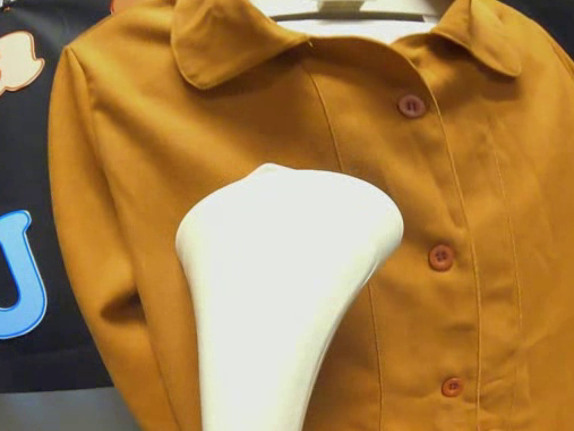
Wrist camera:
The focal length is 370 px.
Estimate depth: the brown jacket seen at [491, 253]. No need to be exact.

about 22 cm

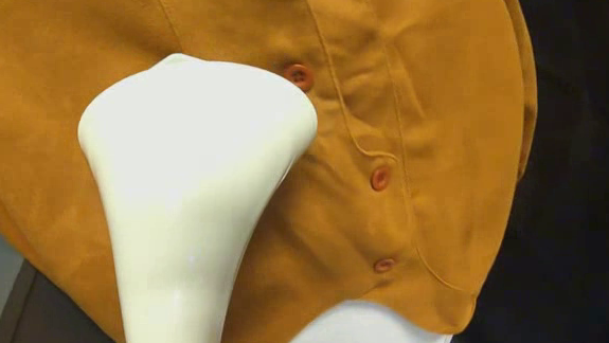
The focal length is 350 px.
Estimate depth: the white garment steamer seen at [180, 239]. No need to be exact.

about 12 cm

